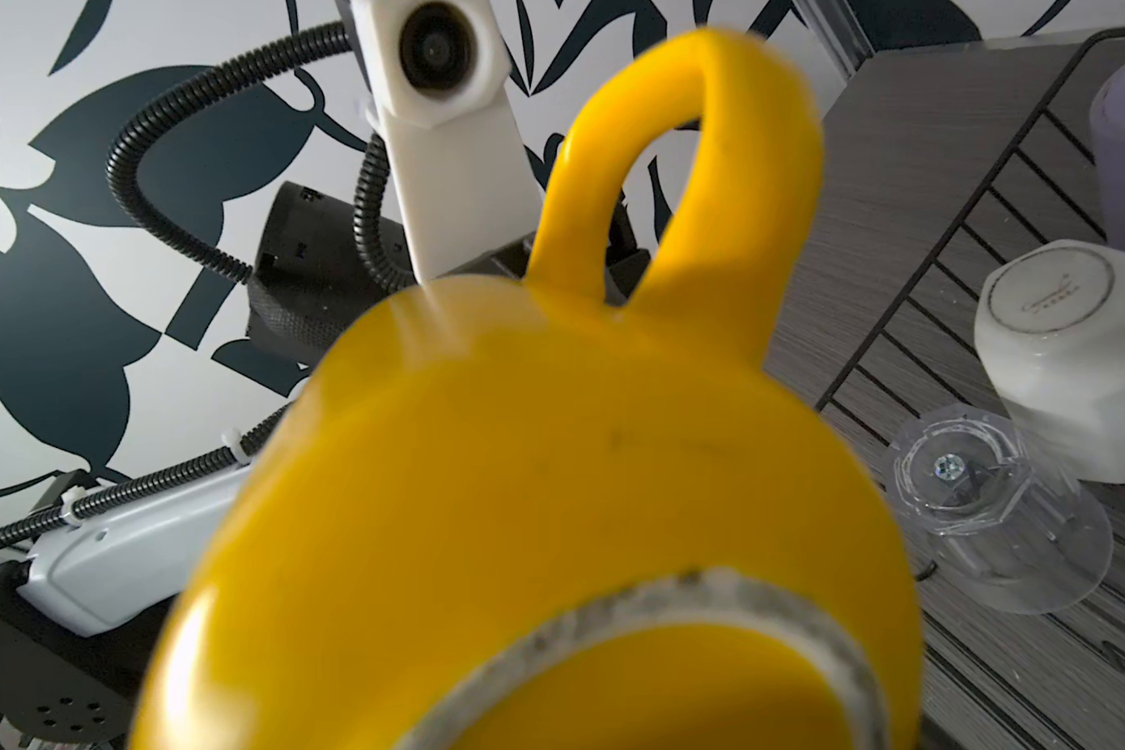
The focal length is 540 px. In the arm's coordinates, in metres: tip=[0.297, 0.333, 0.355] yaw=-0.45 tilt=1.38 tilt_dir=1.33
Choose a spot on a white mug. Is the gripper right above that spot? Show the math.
White mug: at (1104, 372)
Where the gripper would land: below the image
Error right in the image: about 0.115 m
Error up in the image: about 0.137 m
Image right, in the arm's axes = (cos(yaw), sin(yaw)) = (cos(-0.45), sin(-0.45)) = (0.900, -0.435)
Image up, in the arm's axes = (-sin(yaw), cos(yaw)) = (0.435, 0.900)
Move = error right * image right + error up * image up = 0.115 * (0.900, -0.435) + 0.137 * (0.435, 0.900) = (0.163, 0.073) m
Goal = tip + move = (0.297, 0.333) + (0.163, 0.073) = (0.460, 0.406) m
Distance to move = sqrt(0.163^2 + 0.073^2) = 0.179 m
Lined up (within 0.02 m)? 0.179 >= 0.02, so no
